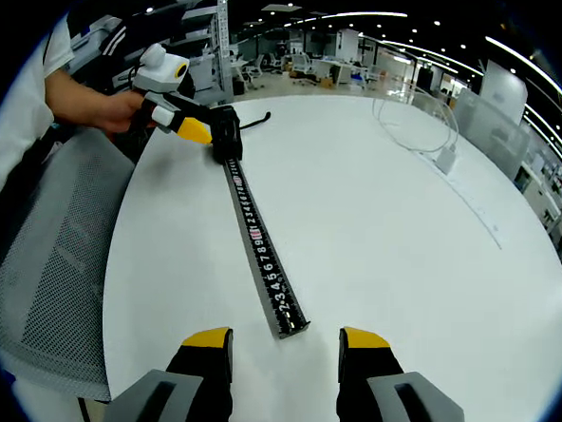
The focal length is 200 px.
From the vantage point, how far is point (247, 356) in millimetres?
129

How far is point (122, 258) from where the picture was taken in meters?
0.188

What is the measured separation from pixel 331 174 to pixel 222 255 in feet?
0.623

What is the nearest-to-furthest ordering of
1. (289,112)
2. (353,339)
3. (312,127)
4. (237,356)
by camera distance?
(353,339), (237,356), (312,127), (289,112)

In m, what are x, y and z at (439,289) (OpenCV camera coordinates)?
(0.175, 0.082, 0.158)

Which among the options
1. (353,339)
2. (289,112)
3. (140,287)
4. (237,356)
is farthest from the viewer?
(289,112)

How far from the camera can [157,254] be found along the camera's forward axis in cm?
19.5

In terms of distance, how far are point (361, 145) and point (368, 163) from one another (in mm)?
66

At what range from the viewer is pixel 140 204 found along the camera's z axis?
0.255 metres

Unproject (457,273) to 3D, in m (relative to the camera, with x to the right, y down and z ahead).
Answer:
(0.218, 0.071, 0.168)

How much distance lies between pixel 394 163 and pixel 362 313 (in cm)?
28.2

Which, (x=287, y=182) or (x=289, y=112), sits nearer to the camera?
(x=287, y=182)

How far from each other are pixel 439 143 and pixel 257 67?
5.126m

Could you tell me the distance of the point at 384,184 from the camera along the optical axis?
274 mm

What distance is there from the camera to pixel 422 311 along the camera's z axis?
0.474 feet

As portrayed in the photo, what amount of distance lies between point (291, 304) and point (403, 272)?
0.126 m

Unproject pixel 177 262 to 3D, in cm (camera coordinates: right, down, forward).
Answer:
(-11.0, 5.3, 18.8)

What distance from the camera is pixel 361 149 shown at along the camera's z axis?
1.133 ft

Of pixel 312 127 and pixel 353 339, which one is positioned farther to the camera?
pixel 312 127

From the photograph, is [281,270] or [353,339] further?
[281,270]

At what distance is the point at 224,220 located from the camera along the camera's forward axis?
22.9 cm

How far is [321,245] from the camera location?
0.203 metres

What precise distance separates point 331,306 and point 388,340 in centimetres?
6.4
